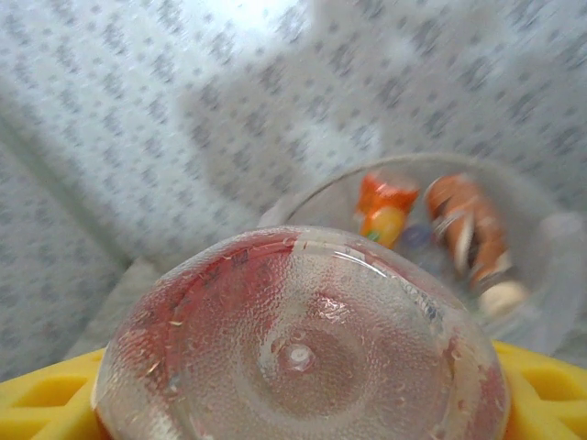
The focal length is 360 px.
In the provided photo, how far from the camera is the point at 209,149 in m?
0.68

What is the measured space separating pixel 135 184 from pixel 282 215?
1.718 ft

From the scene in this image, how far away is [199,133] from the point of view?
2.170 ft

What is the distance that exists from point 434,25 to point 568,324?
1.293 feet

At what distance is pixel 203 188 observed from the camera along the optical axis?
754 millimetres

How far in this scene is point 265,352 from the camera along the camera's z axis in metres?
0.07

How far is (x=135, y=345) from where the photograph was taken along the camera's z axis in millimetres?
68

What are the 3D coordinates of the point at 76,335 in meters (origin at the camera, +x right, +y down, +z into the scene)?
(-0.531, 0.279, 0.863)

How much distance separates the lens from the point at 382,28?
0.48 meters

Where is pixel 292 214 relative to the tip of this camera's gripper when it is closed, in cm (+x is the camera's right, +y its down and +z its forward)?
(-0.4, -4.3, 31.6)

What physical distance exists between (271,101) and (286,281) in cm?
55.2

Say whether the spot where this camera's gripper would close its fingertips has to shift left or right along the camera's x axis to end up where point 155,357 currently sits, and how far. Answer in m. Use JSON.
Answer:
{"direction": "left", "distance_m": 0.027}

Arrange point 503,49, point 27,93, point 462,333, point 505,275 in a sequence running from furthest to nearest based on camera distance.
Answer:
point 27,93, point 503,49, point 505,275, point 462,333

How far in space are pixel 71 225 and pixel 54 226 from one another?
4.2cm

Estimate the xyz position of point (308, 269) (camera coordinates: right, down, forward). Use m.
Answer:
(0.003, 0.010, 0.077)

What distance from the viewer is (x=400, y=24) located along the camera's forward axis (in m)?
0.47

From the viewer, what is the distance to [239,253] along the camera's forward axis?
0.08 meters

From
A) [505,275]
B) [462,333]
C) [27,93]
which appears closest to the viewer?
[462,333]

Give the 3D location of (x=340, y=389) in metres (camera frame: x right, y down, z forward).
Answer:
(0.009, 0.031, 0.066)

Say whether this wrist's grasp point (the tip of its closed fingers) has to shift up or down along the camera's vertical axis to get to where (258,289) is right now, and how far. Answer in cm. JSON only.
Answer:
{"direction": "up", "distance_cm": 2.1}

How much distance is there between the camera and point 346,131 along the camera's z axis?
0.59 meters

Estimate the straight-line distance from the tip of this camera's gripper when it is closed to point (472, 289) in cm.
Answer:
25.5

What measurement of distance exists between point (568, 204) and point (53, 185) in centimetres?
104.5

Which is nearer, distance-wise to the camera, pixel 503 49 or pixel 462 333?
pixel 462 333

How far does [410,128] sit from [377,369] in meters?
0.55

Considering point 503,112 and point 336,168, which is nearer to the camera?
point 503,112

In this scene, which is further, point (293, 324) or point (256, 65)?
point (256, 65)
